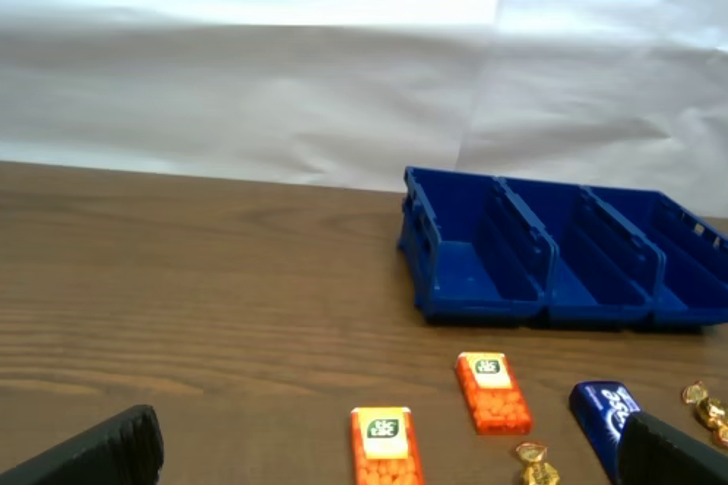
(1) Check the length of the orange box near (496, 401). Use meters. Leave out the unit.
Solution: 0.063
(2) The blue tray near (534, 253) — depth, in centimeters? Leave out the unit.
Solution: 39.5
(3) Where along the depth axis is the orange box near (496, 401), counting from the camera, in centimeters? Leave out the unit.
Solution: 32.6
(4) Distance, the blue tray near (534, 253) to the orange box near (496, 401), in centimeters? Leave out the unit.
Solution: 13.4
